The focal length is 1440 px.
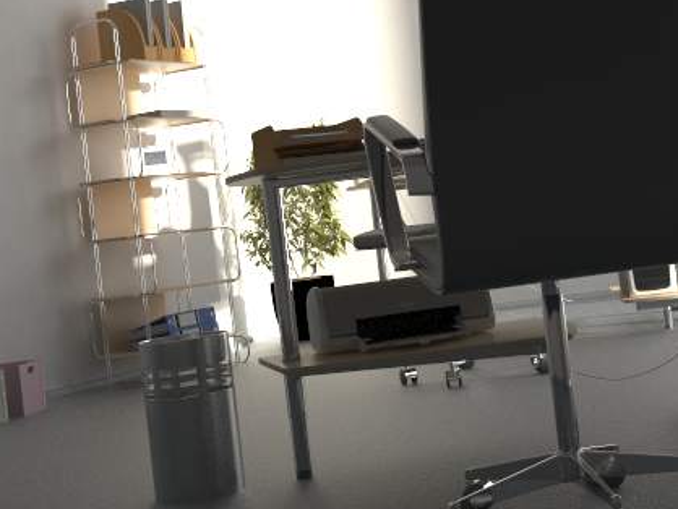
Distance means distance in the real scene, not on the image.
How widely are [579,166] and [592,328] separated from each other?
382 centimetres

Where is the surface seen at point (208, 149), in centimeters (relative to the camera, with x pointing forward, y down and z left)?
(739, -53, 65)

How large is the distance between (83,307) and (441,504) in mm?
3782

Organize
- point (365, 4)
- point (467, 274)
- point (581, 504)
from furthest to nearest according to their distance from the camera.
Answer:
point (365, 4) > point (581, 504) > point (467, 274)

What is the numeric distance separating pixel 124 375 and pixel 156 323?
315 mm

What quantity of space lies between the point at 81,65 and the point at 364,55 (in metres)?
2.11

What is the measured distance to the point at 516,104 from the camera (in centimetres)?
239

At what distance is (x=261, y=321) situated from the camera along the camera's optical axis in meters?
8.08

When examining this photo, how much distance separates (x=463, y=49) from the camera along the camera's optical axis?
2.35 m

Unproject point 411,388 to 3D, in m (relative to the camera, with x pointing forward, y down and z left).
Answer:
(4.94, 0.45, -0.25)

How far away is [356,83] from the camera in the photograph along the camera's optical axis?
7974 mm

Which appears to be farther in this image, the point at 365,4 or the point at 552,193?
the point at 365,4

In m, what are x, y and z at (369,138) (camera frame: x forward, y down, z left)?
(2.78, -0.22, -0.06)

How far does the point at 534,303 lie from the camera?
25.9 feet

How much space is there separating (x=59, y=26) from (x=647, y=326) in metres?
2.89

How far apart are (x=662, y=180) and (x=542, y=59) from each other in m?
0.30

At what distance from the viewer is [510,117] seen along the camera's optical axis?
7.84 ft

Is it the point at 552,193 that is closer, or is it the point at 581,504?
the point at 552,193

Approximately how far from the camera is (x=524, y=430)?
374 cm

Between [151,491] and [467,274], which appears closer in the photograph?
[467,274]

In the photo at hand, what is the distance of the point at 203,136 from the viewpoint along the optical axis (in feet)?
24.0

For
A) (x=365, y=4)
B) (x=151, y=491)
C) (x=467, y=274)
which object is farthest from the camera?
(x=365, y=4)

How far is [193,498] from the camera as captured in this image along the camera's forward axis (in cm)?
341
